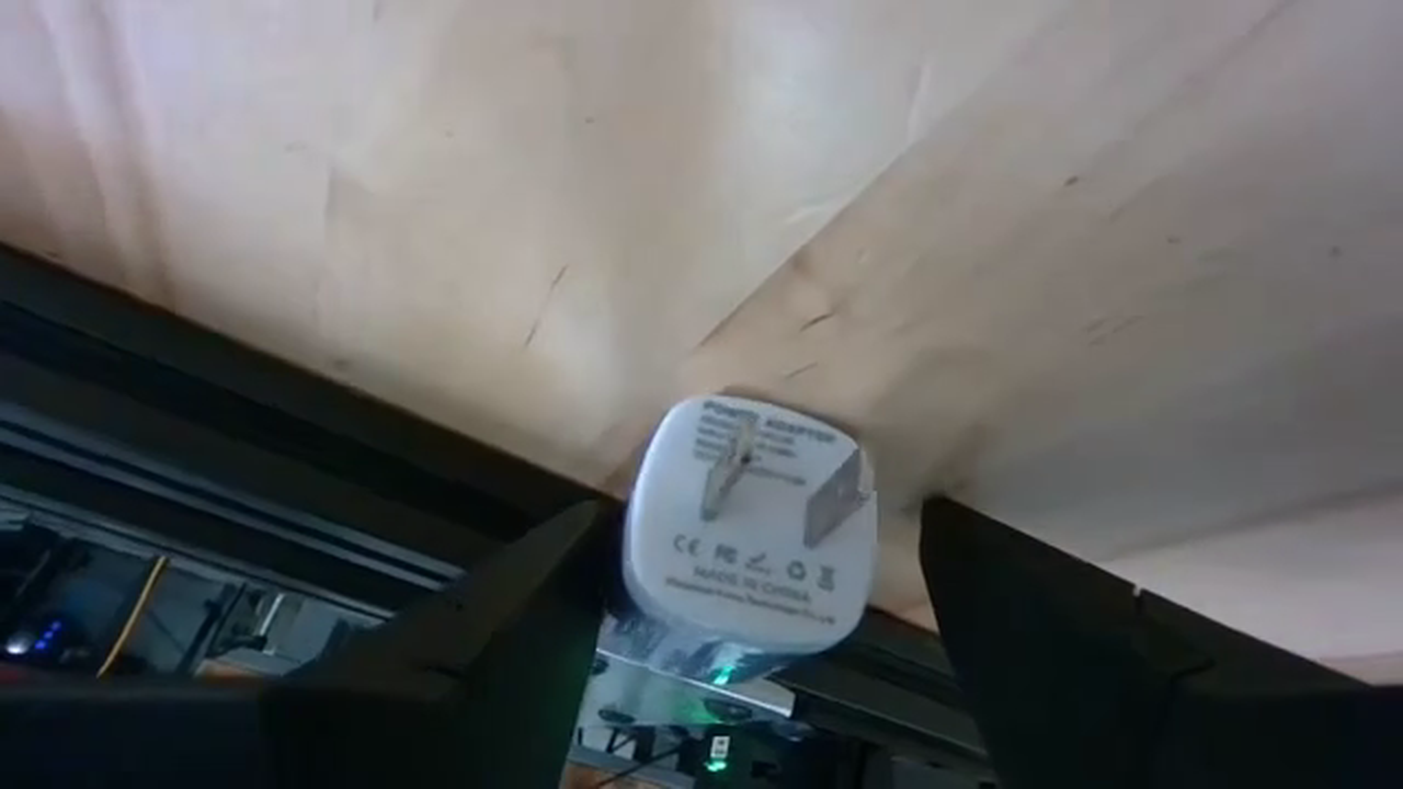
Determine the physical width of the white power adapter. Give it in cm. Number only.
3.0
Depth reading at the white power adapter in cm? Number only.
8.7
